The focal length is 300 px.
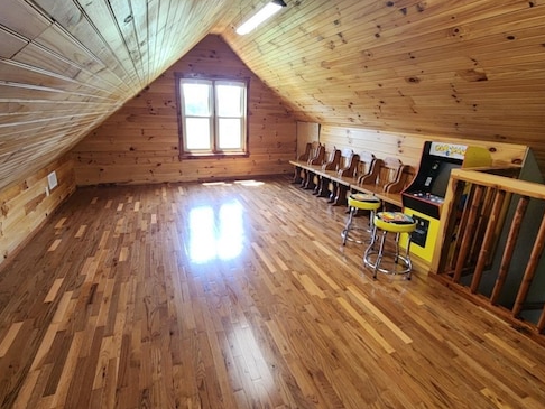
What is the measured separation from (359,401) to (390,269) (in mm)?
1570

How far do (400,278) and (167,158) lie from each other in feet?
15.5

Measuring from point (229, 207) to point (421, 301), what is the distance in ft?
9.62

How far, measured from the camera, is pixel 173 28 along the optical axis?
202 cm

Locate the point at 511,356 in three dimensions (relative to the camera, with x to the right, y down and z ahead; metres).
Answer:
(1.50, 0.96, 1.90)

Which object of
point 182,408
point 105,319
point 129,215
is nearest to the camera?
point 182,408

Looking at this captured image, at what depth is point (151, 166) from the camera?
227 inches

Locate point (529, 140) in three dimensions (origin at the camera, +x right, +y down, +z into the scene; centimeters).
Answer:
(223, -55, 263)

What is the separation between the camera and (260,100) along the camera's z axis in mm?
6189

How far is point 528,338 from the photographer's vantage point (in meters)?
2.05

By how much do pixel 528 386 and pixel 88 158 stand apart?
20.4ft

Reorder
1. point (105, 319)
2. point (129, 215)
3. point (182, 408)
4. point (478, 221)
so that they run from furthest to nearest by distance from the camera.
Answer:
point (129, 215) > point (478, 221) > point (105, 319) > point (182, 408)

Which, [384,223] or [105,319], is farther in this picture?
[384,223]

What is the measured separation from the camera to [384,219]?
2.76 meters

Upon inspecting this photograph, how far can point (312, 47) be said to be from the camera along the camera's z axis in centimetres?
350

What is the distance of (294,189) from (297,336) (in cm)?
389

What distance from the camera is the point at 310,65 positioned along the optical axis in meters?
3.94

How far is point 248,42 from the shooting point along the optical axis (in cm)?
469

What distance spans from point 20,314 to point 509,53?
3818mm

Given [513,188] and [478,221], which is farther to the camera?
[478,221]

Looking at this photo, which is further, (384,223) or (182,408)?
(384,223)

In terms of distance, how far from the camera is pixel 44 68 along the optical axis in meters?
0.78

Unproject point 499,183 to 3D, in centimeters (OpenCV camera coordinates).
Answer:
(170, -16, 227)
